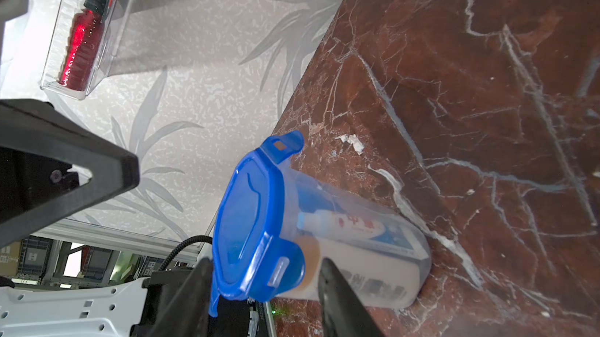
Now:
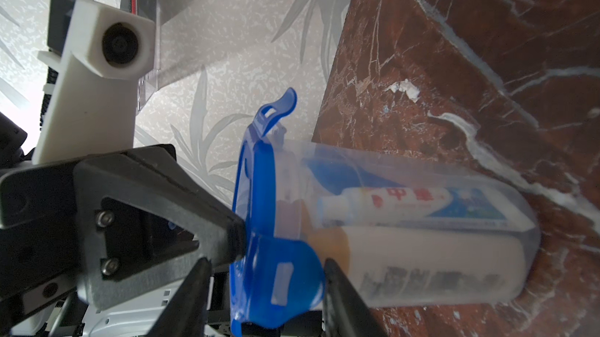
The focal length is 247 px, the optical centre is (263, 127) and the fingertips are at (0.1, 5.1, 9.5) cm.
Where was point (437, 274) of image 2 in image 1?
[369, 280]
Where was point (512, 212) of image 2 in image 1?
[417, 246]
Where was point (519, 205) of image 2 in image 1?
[422, 243]
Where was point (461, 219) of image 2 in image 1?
[388, 245]
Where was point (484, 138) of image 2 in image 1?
[406, 194]
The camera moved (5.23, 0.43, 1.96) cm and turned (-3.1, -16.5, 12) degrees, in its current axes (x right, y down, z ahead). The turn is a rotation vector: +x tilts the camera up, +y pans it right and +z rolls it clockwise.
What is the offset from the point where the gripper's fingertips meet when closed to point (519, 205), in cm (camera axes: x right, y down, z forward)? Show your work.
Same point in image 1: (422, 243)
Lens distortion: small
Corrected for the turn = (422, 243) rotated by (3.1, 16.5, -12) degrees = (572, 206)
Disparity in x = 572 - 519 = 53 px
Pixels from centre = 572 - 263 = 309 px
Depth = (focal length · move right - pixels from centre · move ahead) / disparity = (247 · 5.23 - 309 · 1.96) / 53 = (1291.81 - 605.64) / 53 = 686.17 / 53 = 12.9 cm
Right of the camera ≈ 13.5 cm
Down from the camera ≈ 3.8 cm
Offset = (right, down, depth) - fingertips = (13.5, 3.8, 12.9) - (0.1, 5.1, 9.5) = (13.4, -1.3, 3.4) cm
Between the fingers? no
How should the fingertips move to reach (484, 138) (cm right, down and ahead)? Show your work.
Same point in image 1: (406, 194)
Lens distortion: small
Corrected for the turn = (406, 194) rotated by (3.1, 16.5, -12) degrees = (534, 148)
Disparity in x = 534 - 484 = 50 px
Pixels from centre = 534 - 263 = 271 px
Depth = (focal length · move right - pixels from centre · move ahead) / disparity = (247 · 5.23 - 271 · 1.96) / 50 = (1291.81 - 531.16) / 50 = 760.65 / 50 = 15.2 cm
Right of the camera = (x - centre x) · depth / focal length = (484 - 263) · 15.2 / 247 = 13.6 cm
Down from the camera = (y - centre y) · depth / focal length = (138 - 127) · 15.2 / 247 = 0.7 cm
Offset = (right, down, depth) - fingertips = (13.6, 0.7, 15.2) - (0.1, 5.1, 9.5) = (13.5, -4.4, 5.7) cm
Between the fingers? no
